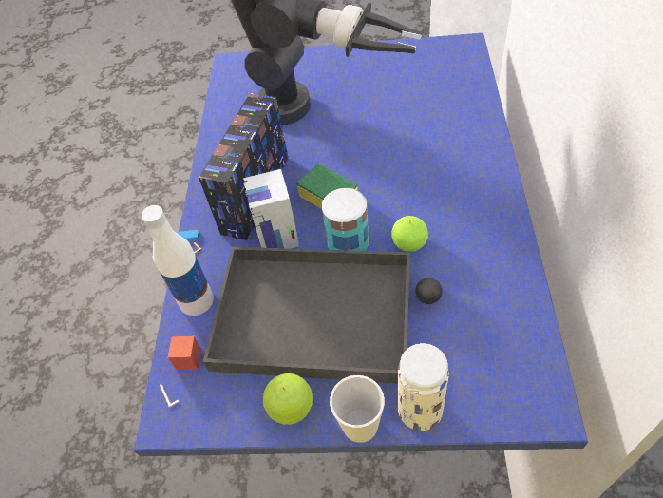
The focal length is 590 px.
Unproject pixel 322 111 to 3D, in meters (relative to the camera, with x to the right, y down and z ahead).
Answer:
(-0.020, -0.296, 1.273)

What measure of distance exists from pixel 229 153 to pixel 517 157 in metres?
0.706

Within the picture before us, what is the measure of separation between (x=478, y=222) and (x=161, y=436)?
2.084ft

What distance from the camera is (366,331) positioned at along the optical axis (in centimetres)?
94.1

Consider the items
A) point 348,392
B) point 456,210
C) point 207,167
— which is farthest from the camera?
point 456,210

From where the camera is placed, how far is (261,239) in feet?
3.334

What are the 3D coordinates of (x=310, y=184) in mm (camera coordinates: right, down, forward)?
(-40, -119, 1094)

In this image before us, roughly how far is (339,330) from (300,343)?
0.066 m

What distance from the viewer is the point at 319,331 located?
0.948 meters

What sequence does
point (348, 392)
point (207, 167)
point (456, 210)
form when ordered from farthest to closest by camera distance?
point (456, 210) → point (207, 167) → point (348, 392)

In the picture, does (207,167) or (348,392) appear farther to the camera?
(207,167)

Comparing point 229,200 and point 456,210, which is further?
point 456,210

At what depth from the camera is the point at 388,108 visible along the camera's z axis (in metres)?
1.260

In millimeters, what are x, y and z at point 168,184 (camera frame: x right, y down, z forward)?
(-672, -265, 2425)

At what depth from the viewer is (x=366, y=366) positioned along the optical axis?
2.968 feet

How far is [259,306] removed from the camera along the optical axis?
98.6cm

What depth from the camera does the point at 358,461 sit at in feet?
5.542

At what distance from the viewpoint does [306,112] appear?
1264mm

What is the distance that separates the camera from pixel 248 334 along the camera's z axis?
3.139 ft

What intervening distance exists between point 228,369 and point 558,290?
62.3cm

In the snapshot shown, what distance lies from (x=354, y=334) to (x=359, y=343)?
1.9 cm

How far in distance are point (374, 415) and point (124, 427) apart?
4.038ft
